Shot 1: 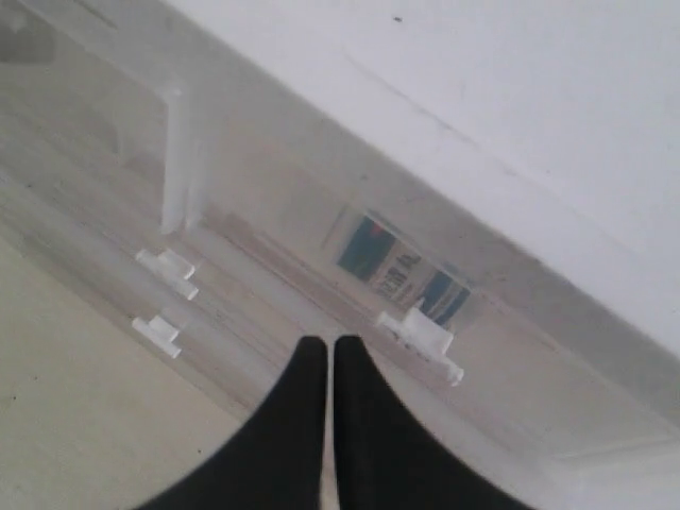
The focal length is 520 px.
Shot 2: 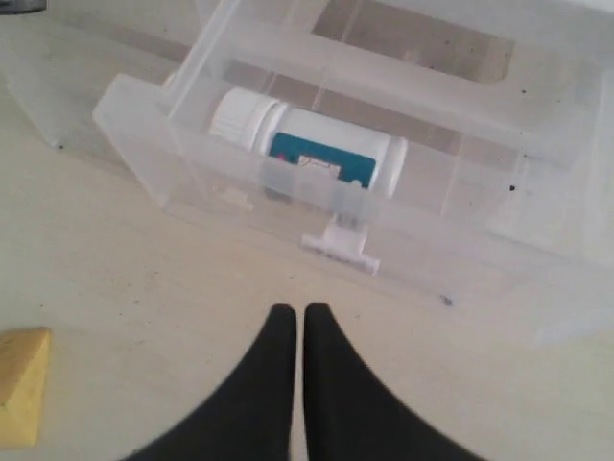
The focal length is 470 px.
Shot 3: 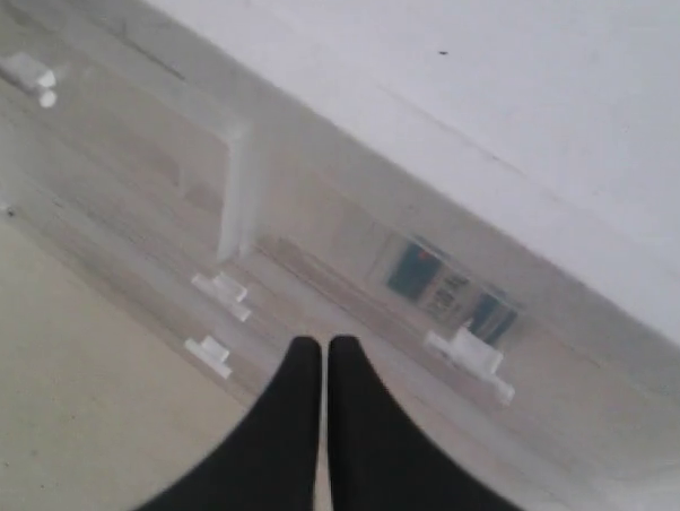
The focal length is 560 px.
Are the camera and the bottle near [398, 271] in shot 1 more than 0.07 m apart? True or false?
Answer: true
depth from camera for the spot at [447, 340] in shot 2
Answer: Measured from the camera, the spot at [447, 340] in shot 2 is 0.330 m away.
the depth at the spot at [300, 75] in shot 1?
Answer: Looking through the camera, the spot at [300, 75] in shot 1 is about 0.114 m away.
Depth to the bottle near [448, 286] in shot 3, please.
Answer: The distance from the camera to the bottle near [448, 286] in shot 3 is 0.169 m.
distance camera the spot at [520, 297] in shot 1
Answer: The camera sees the spot at [520, 297] in shot 1 at a depth of 0.118 m.
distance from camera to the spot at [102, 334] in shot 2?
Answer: Seen from the camera, the spot at [102, 334] in shot 2 lies at a depth of 0.326 m.
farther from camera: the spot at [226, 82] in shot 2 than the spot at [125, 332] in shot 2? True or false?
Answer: false
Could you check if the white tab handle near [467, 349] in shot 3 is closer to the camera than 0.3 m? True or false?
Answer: true
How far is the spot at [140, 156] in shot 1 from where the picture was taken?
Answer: The image puts the spot at [140, 156] in shot 1 at a depth of 0.184 m.
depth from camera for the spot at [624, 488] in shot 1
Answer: The image puts the spot at [624, 488] in shot 1 at a depth of 0.168 m.
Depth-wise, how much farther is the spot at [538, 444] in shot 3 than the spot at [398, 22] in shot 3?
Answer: From the viewpoint, the spot at [538, 444] in shot 3 is farther than the spot at [398, 22] in shot 3 by approximately 0.051 m.
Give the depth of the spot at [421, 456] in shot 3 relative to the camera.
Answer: The depth of the spot at [421, 456] in shot 3 is 0.075 m.
